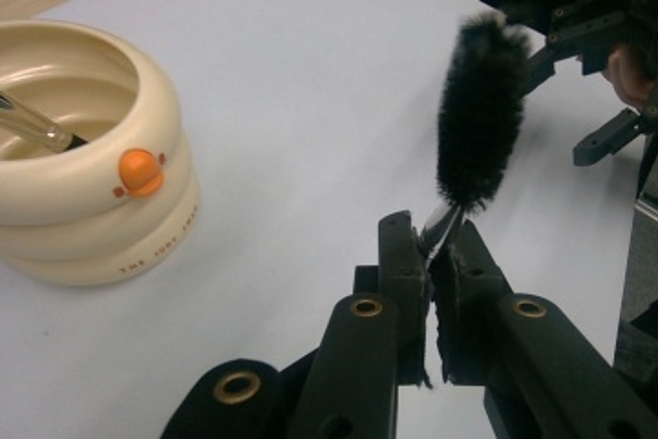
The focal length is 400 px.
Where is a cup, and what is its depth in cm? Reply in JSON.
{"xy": [92, 183], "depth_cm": 15.1}
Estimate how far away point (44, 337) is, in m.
0.198
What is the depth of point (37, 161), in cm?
14.2
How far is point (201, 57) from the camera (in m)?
0.322
